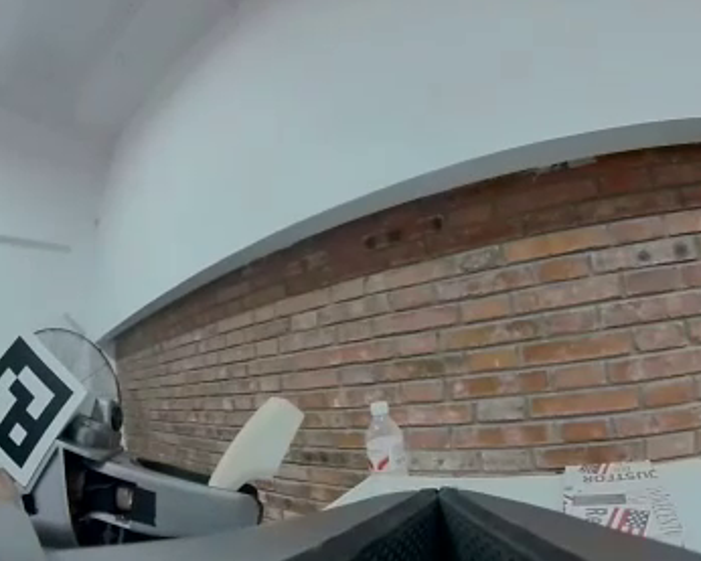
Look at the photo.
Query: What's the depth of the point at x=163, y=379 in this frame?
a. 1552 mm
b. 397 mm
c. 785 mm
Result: a.
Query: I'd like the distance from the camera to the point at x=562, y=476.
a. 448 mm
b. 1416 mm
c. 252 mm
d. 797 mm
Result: a.
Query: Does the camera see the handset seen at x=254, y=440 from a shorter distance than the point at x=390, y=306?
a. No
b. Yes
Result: b.
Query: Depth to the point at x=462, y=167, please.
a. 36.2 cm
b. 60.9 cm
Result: b.
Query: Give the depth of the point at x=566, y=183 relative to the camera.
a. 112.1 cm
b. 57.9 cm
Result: b.
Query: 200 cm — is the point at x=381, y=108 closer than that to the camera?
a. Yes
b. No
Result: a.
